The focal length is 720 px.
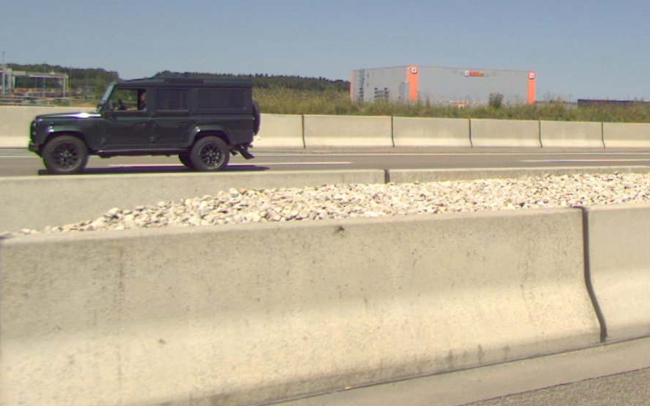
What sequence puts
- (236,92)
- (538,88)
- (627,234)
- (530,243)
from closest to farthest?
(530,243) → (627,234) → (236,92) → (538,88)

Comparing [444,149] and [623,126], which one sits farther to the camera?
[623,126]

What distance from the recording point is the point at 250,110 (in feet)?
53.4

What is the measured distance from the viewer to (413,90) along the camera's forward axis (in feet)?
105

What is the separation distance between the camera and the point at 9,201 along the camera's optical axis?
18.8 feet

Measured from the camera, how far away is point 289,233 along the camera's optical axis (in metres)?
4.07

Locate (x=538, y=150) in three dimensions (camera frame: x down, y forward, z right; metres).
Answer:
(-1.71, 24.60, 7.55)

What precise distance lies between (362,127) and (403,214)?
72.8 feet

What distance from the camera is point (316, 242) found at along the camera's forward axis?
4138 millimetres

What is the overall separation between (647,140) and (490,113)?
8829mm

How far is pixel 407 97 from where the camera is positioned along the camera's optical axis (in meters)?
31.9

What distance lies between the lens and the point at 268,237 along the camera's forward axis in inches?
158

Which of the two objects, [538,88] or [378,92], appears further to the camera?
[538,88]

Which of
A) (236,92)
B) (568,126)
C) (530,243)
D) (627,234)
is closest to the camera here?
(530,243)

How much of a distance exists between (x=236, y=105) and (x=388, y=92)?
16852 millimetres

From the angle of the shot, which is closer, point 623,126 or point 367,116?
point 367,116

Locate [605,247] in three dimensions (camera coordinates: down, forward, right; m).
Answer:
(0.31, 4.87, 1.97)

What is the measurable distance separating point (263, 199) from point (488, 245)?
76.0 inches

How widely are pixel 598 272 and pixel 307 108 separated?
12.3 meters

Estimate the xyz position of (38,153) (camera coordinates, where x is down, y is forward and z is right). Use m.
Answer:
(-1.36, 20.67, -7.59)

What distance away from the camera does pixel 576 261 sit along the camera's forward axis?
15.7 ft

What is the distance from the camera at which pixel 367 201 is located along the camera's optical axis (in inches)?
219

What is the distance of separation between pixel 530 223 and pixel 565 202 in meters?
1.02
